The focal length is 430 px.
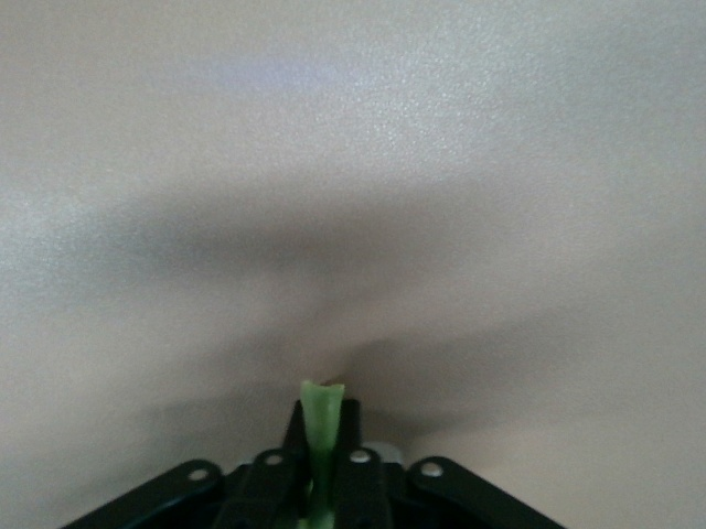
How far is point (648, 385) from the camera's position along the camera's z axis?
5.83 inches

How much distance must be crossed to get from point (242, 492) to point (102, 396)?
82 mm

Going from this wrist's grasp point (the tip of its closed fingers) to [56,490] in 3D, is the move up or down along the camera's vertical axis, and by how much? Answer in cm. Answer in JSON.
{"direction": "down", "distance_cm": 2.4}

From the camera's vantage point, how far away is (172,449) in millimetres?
154

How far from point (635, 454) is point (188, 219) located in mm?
178

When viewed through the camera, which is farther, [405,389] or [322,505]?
[405,389]

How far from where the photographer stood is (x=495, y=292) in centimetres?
14.0

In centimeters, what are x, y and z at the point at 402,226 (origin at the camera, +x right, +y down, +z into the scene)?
(1.5, -1.3, 13.5)

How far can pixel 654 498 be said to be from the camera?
0.16 m

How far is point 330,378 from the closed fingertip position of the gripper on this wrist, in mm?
27

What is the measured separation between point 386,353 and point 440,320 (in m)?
0.02

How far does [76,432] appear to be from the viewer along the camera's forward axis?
15.3 centimetres

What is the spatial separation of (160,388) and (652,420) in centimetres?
17.5

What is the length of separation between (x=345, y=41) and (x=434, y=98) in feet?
0.10

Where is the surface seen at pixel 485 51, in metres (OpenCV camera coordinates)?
(0.038, -0.063, 0.123)

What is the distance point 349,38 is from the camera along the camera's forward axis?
0.12 metres

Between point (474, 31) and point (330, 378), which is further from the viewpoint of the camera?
point (330, 378)

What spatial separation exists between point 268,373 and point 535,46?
0.13m

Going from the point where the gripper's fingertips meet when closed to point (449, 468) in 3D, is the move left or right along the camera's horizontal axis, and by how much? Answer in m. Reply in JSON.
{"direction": "right", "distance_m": 0.035}

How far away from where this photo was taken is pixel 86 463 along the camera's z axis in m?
0.15

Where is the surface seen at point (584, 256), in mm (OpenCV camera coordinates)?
(74, -3, 138)

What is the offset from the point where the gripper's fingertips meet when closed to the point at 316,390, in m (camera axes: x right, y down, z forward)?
(-0.002, -0.020, -0.029)

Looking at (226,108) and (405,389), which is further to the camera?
(405,389)

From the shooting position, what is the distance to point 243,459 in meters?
0.15

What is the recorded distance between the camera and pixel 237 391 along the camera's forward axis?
5.86 inches
